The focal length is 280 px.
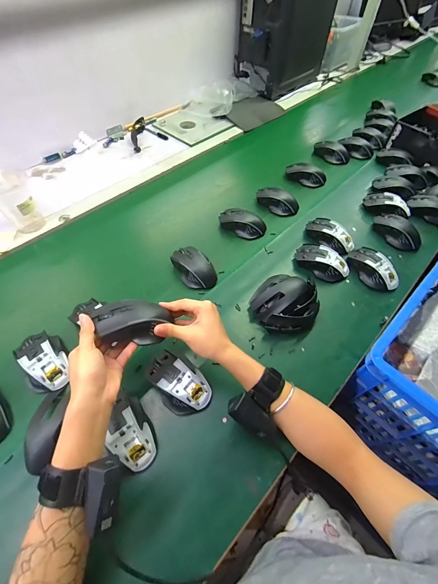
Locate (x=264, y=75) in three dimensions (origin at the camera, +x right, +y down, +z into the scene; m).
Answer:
(0.166, -0.794, 1.031)

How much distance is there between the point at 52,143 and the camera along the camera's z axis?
0.835m

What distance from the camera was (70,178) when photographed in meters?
0.809

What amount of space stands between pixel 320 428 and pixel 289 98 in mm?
1216

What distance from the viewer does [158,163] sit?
0.835 metres

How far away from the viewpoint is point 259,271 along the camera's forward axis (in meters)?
0.623

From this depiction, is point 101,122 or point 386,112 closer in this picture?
point 101,122

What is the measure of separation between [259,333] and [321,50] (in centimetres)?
130.7

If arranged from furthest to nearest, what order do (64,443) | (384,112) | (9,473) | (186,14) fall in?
(384,112) > (186,14) > (9,473) > (64,443)

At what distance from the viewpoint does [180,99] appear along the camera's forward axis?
1046 mm

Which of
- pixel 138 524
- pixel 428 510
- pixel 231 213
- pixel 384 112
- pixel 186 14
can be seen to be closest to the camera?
pixel 428 510

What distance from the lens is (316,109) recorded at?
1294 mm

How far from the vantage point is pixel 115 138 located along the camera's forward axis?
0.926 m

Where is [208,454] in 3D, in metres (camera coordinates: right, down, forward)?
(-0.016, 0.242, 0.418)

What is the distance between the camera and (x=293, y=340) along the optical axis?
521mm

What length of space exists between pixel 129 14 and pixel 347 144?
2.374 ft

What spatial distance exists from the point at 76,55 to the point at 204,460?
3.357 ft

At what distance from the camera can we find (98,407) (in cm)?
33.1

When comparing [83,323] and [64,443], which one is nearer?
[64,443]

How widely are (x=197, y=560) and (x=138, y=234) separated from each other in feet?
2.148

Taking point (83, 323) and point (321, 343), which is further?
point (321, 343)

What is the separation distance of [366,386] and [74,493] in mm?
477

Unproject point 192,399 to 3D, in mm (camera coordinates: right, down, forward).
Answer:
(-41, 167, 439)
